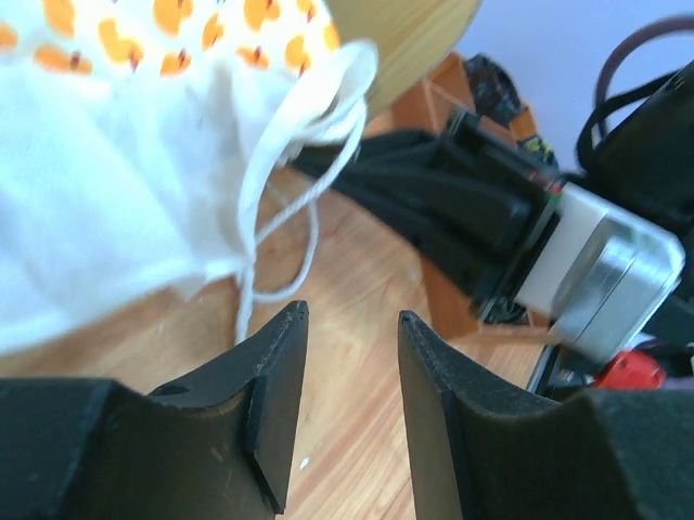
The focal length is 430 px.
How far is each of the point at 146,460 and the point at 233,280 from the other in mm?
230

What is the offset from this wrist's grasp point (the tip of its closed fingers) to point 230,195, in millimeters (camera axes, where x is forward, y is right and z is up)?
(23, -50, 46)

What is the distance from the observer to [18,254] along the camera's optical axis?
0.357ft

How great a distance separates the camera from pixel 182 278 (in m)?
0.129

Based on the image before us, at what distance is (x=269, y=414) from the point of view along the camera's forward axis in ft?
0.277

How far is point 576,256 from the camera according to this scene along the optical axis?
0.179 metres

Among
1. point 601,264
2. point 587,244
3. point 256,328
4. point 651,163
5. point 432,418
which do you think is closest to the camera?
point 432,418

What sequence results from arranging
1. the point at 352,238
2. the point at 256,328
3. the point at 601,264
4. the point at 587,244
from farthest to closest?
the point at 352,238 > the point at 256,328 > the point at 587,244 > the point at 601,264

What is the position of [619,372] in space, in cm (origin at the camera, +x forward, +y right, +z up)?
(15.4, 9.8, -4.0)

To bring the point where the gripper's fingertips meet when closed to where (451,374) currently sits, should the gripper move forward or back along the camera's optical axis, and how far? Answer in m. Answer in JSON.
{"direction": "back", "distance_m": 0.062}

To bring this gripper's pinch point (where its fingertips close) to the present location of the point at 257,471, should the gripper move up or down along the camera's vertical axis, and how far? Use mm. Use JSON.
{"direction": "down", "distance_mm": 19}

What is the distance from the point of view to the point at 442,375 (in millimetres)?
86

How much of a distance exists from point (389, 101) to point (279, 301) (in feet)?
0.501

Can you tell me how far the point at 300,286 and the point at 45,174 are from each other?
7.92 inches

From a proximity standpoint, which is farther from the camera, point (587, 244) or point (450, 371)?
point (587, 244)

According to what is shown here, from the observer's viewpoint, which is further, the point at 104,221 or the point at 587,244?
the point at 587,244

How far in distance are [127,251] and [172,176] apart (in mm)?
45

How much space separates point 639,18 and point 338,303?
523 millimetres

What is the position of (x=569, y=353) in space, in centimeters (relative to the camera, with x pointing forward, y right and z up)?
(15.9, 8.2, -3.4)

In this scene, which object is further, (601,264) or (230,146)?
(230,146)

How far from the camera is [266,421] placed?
0.270 feet

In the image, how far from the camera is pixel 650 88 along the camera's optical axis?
8.90 inches

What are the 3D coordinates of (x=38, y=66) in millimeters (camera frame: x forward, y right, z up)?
(129, -97, 61)

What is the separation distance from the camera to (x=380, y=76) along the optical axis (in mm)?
272

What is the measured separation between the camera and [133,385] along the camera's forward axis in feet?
0.710

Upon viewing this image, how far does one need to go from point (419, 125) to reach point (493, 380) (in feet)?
1.250

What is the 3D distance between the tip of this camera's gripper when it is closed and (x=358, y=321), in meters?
0.182
